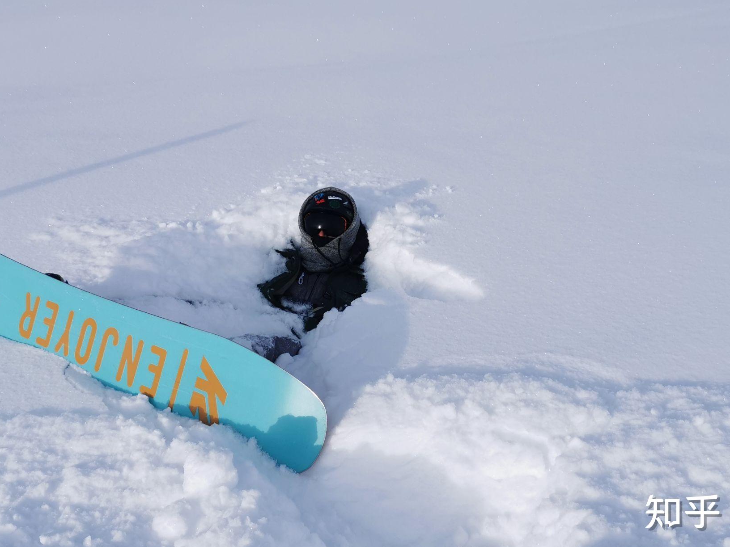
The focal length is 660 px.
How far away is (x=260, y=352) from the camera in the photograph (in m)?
3.20

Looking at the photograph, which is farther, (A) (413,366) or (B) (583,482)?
(A) (413,366)

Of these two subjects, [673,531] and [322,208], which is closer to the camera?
[673,531]

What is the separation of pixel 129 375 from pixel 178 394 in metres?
0.23

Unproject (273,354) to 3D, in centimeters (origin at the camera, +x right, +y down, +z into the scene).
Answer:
(-46, 40, 325)

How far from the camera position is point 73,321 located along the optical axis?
2.76 metres

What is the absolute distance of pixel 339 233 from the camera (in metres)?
3.63

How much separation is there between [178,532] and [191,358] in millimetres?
800

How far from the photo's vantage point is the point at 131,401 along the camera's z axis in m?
2.59

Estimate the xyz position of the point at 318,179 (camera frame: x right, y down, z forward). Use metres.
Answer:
(-0.31, -0.61, 4.31)

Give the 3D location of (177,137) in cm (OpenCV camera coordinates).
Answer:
(-143, -103, 496)

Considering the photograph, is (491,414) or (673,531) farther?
(491,414)

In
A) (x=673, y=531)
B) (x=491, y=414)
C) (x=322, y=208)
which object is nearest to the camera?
(x=673, y=531)

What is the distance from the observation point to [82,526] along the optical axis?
2013 millimetres

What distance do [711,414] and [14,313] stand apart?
277 cm

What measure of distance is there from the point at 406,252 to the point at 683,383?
1.51 meters

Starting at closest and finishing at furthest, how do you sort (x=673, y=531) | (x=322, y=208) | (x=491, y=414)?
(x=673, y=531)
(x=491, y=414)
(x=322, y=208)

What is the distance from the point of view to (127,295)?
3.27 metres

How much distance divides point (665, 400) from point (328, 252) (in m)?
1.85

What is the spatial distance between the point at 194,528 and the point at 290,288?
1.82 m

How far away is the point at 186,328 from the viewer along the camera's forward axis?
2689 mm

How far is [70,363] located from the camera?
2734mm

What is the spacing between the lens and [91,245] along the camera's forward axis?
11.5 feet
